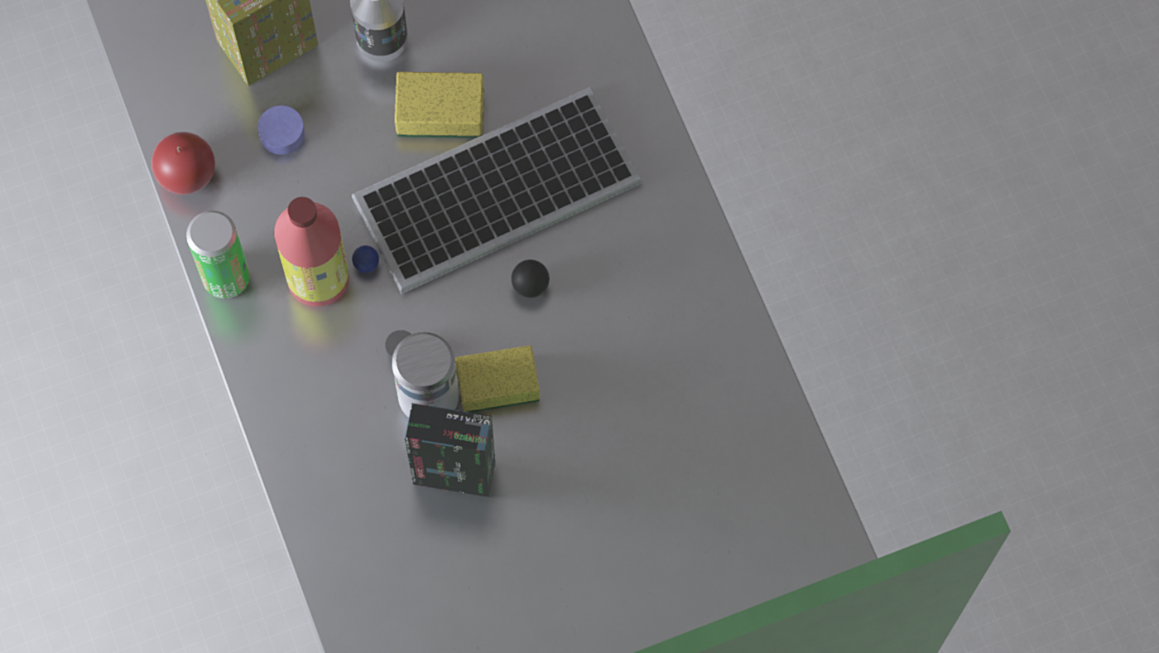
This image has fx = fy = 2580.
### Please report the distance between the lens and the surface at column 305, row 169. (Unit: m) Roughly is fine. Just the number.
2.9

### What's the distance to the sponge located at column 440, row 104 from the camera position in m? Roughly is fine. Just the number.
2.9

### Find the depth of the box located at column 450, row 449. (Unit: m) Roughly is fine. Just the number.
2.7

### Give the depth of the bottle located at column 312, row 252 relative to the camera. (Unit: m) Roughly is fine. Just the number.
2.7

